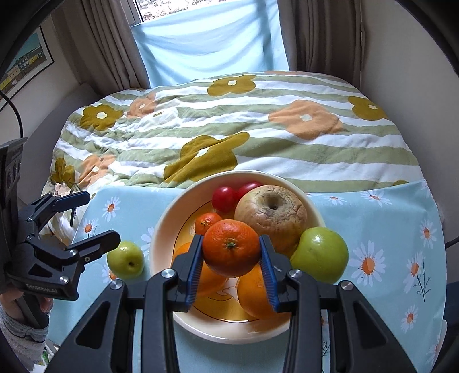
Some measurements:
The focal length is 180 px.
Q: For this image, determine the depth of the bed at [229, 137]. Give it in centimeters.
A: 59.5 cm
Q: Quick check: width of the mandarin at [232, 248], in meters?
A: 0.036 m
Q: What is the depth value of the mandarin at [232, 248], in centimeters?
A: 9.9 cm
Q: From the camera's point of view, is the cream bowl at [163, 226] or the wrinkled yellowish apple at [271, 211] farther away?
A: The cream bowl
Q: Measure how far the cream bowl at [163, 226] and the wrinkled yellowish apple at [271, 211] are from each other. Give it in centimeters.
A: 13.4 cm
